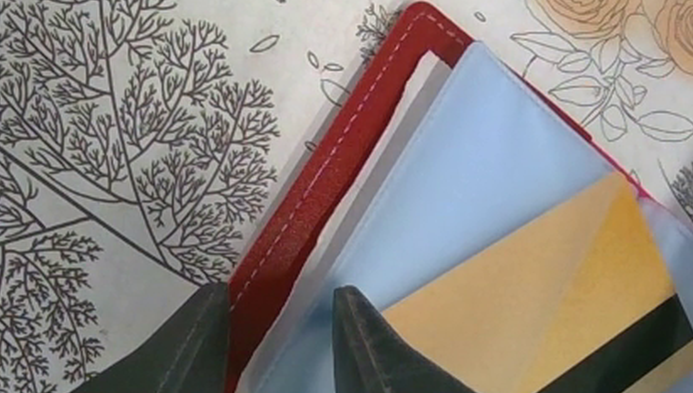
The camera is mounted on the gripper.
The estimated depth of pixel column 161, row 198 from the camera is 14.9 centimeters.
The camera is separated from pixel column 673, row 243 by 19.0 centimeters.
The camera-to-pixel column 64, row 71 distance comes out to 14.4 centimeters.
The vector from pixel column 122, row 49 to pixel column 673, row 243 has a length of 14.3 centimeters.
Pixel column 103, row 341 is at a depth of 14.3 centimeters.
